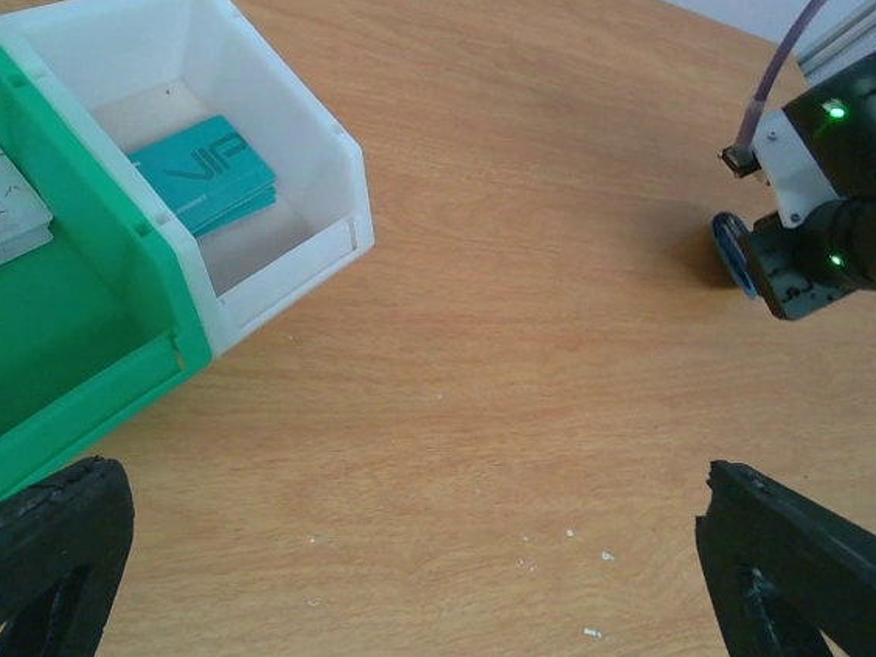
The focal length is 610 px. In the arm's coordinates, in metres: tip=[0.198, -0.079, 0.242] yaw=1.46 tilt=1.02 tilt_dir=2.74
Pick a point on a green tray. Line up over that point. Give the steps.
Green tray: at (39, 353)
Where the gripper would land: (194, 568)
Gap right in the picture: about -0.091 m
Gap up in the picture: about 0.091 m
Picture right, in the arm's axes = (cos(yaw), sin(yaw)) = (cos(1.46), sin(1.46)) = (0.111, 0.994)
Picture up, in the arm's axes = (-sin(yaw), cos(yaw)) = (-0.994, 0.111)
Move = gap right * picture right + gap up * picture up = -0.091 * (0.111, 0.994) + 0.091 * (-0.994, 0.111) = (-0.101, -0.080) m
New position = tip + move = (0.198, -0.079) + (-0.101, -0.080) = (0.097, -0.159) m
Length of the move = sqrt((-0.101)^2 + (-0.080)^2) = 0.129 m
Lined up to begin with (within 0.02 m)? 0.129 >= 0.02, so no
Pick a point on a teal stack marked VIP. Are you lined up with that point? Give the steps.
Teal stack marked VIP: at (205, 171)
Where the gripper would land: (194, 568)
Gap right in the picture: about -0.034 m
Gap up in the picture: about 0.208 m
Picture right, in the arm's axes = (cos(yaw), sin(yaw)) = (cos(1.46), sin(1.46)) = (0.111, 0.994)
Picture up, in the arm's axes = (-sin(yaw), cos(yaw)) = (-0.994, 0.111)
Move = gap right * picture right + gap up * picture up = -0.034 * (0.111, 0.994) + 0.208 * (-0.994, 0.111) = (-0.211, -0.011) m
New position = tip + move = (0.198, -0.079) + (-0.211, -0.011) = (-0.013, -0.090) m
Length of the move = sqrt((-0.211)^2 + (-0.011)^2) = 0.211 m
Lined up (within 0.02 m)? 0.211 >= 0.02, so no
